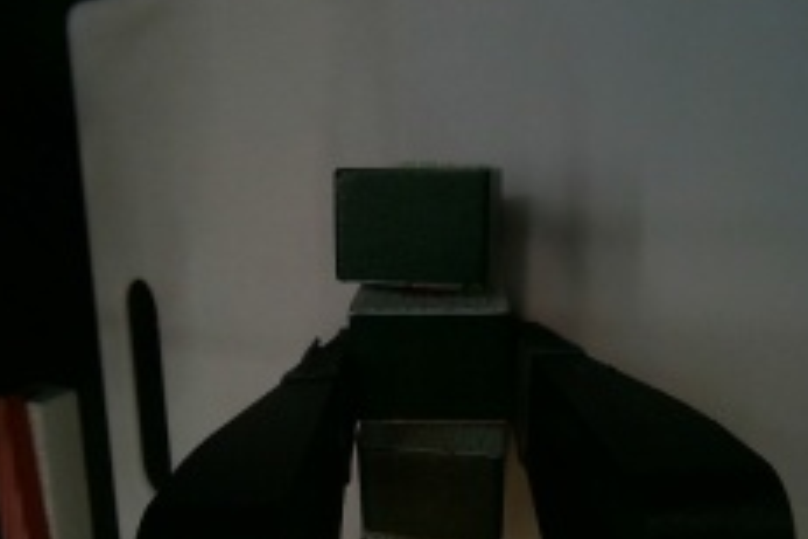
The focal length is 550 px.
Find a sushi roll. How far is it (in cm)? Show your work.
Location: (417, 229)
Edge pixels: (337, 229), (494, 229)
Size in the image = 494 - 337 = 157 px
Actual size ≈ 3.7 cm
Distance from the camera = focal length · actual size / size in the image = 550 · 3.7 / 157 = 13.0 cm
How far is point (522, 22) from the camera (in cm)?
16.7
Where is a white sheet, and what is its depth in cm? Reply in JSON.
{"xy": [648, 152], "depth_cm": 15.5}
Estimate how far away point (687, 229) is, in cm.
15.3
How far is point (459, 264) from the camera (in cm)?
12.3
